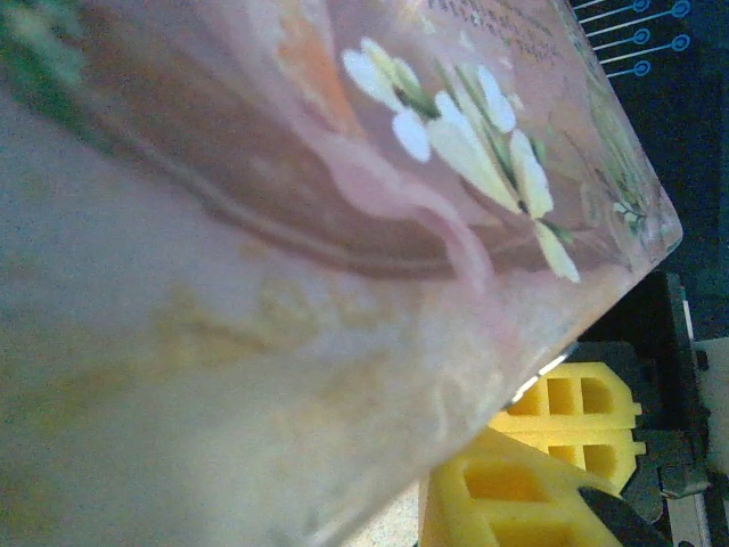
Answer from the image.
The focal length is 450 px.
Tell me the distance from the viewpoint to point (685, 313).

147 millimetres

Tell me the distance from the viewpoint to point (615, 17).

550 millimetres

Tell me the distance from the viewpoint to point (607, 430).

127 millimetres

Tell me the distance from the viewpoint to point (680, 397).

136 millimetres

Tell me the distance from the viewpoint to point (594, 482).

63 millimetres

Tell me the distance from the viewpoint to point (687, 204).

551 millimetres

